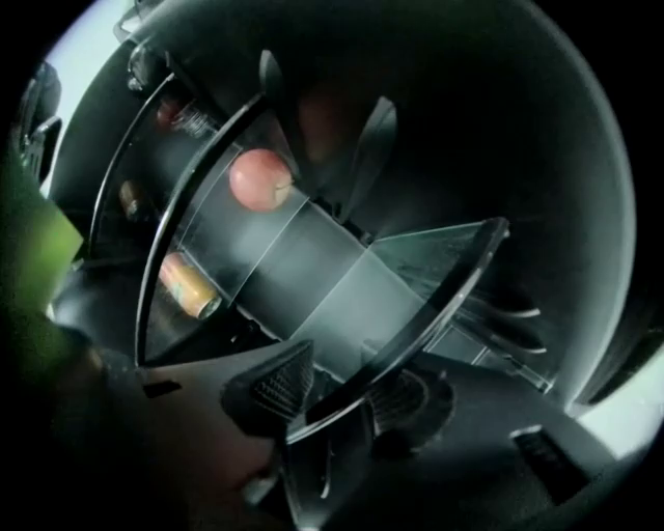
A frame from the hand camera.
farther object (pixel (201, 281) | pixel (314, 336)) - pixel (314, 336)
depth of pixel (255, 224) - 27.7 centimetres
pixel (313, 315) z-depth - 30.3 centimetres
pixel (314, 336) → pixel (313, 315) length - 4.8 centimetres
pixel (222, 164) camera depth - 25.7 centimetres
